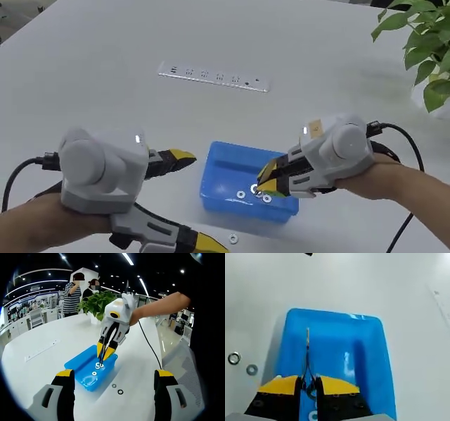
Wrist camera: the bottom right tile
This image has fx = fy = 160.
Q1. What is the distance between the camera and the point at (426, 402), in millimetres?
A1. That's 216 millimetres.

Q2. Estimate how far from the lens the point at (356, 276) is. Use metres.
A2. 0.346 metres from the camera.

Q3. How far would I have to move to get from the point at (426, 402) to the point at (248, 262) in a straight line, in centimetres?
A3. Best guess: 45.2 centimetres.

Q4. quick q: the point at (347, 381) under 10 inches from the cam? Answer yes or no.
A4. Yes.

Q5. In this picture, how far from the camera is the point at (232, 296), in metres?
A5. 0.242 metres.

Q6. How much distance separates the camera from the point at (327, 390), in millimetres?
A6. It's roughly 95 millimetres from the lens.

